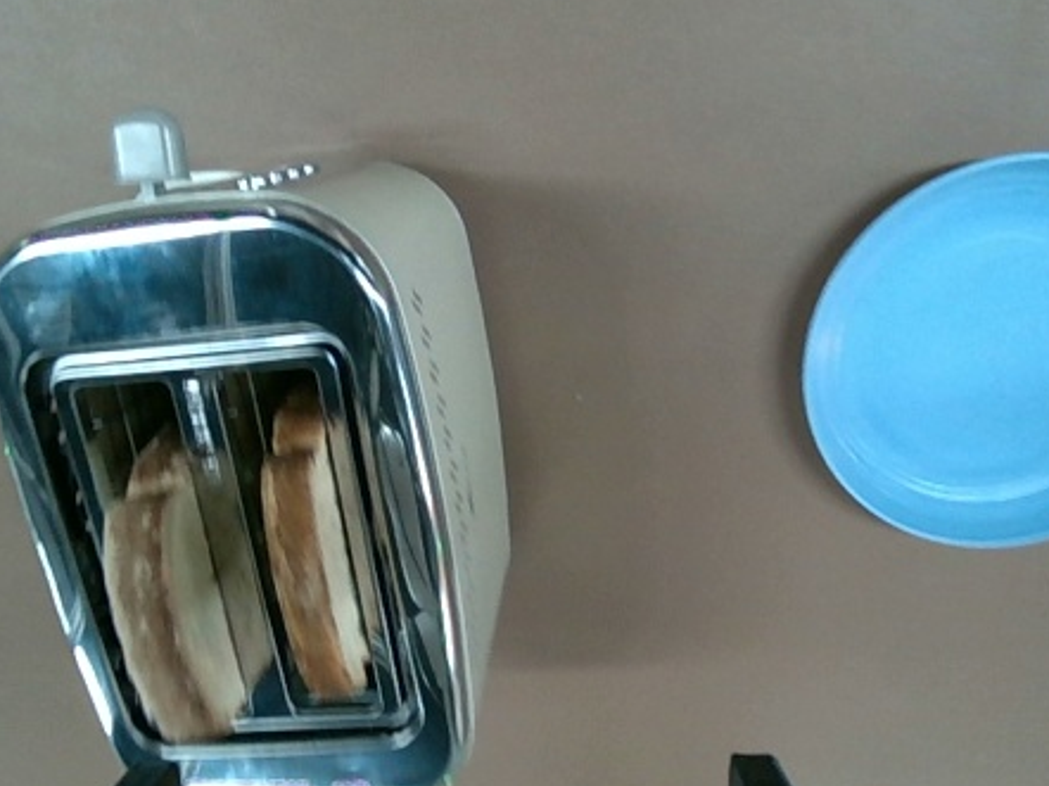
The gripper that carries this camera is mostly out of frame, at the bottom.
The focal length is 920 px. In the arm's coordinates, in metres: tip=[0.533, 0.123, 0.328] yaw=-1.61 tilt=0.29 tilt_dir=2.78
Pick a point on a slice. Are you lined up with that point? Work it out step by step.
Slice: pixel (304, 523)
Going straight down, the gripper lands at: (559, 318)
Error right in the image ~ -0.075 m
Error up in the image ~ -0.021 m
Image right, in the arm's axes = (cos(yaw), sin(yaw)) = (cos(-1.61), sin(-1.61)) = (-0.039, -0.999)
Image up, in the arm's axes = (-sin(yaw), cos(yaw)) = (0.999, -0.039)
Move = error right * image right + error up * image up = -0.075 * (-0.039, -0.999) + (-0.021) * (0.999, -0.039) = (-0.018, 0.076) m
Target = tip + move = (0.533, 0.123) + (-0.018, 0.076) = (0.515, 0.199) m
Distance to move = sqrt((-0.018)**2 + 0.076**2) = 0.078 m
Lined up (within 0.02 m)? 0.078 >= 0.02, so no
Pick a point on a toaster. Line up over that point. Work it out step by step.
Toaster: pixel (240, 364)
Going straight down, the gripper lands at: (559, 318)
Error right in the image ~ -0.096 m
Error up in the image ~ 0.030 m, ignoring height (the point only appears below the landing spot because of the viewpoint)
Image right, in the arm's axes = (cos(yaw), sin(yaw)) = (cos(-1.61), sin(-1.61)) = (-0.039, -0.999)
Image up, in the arm's axes = (-sin(yaw), cos(yaw)) = (0.999, -0.039)
Move = error right * image right + error up * image up = -0.096 * (-0.039, -0.999) + 0.030 * (0.999, -0.039) = (0.034, 0.095) m
Target = tip + move = (0.533, 0.123) + (0.034, 0.095) = (0.567, 0.218) m
Distance to move = sqrt(0.034**2 + 0.095**2) = 0.101 m
Lined up to begin with (within 0.02 m)? 0.101 >= 0.02, so no
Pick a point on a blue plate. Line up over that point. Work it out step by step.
Blue plate: pixel (1016, 359)
Going straight down, the gripper lands at: (559, 318)
Error right in the image ~ 0.230 m
Error up in the image ~ -0.019 m
Image right, in the arm's axes = (cos(yaw), sin(yaw)) = (cos(-1.61), sin(-1.61)) = (-0.039, -0.999)
Image up, in the arm's axes = (-sin(yaw), cos(yaw)) = (0.999, -0.039)
Move = error right * image right + error up * image up = 0.230 * (-0.039, -0.999) + (-0.019) * (0.999, -0.039) = (-0.028, -0.229) m
Target = tip + move = (0.533, 0.123) + (-0.028, -0.229) = (0.505, -0.106) m
Distance to move = sqrt((-0.028)**2 + (-0.229)**2) = 0.231 m
Lined up to begin with (within 0.02 m)? 0.231 >= 0.02, so no
